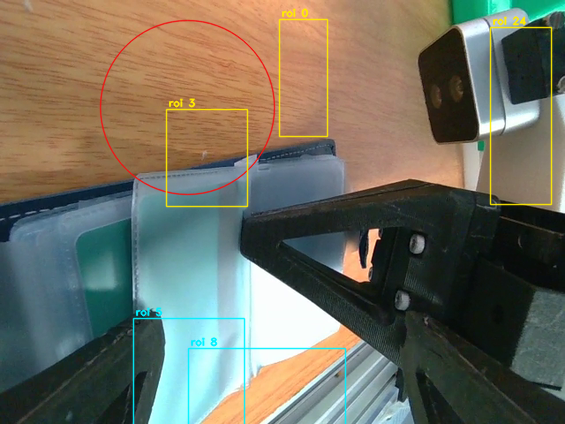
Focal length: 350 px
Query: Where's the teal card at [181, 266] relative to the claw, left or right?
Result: Left.
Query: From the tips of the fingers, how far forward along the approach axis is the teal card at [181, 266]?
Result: 2.1 cm.
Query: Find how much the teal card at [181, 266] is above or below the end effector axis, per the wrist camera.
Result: Up: 0.7 cm.
